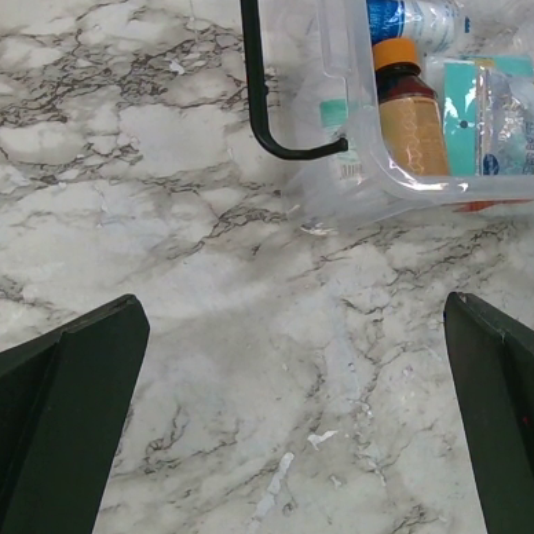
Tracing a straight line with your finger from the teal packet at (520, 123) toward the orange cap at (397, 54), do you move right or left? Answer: left
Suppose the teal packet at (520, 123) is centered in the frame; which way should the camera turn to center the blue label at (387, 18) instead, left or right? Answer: left
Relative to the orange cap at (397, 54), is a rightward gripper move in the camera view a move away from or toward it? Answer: toward
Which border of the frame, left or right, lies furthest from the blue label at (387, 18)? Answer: left
